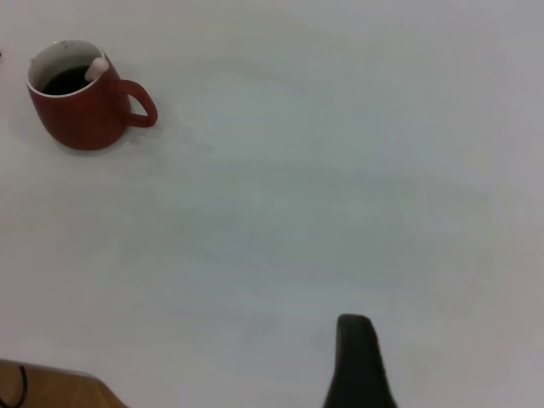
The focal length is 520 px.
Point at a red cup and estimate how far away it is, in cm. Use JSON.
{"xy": [81, 114], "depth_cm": 53.9}
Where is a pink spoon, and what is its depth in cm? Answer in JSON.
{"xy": [99, 67], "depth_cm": 52.3}
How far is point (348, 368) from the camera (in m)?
0.099
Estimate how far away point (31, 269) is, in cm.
51.9
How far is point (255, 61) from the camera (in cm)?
65.7
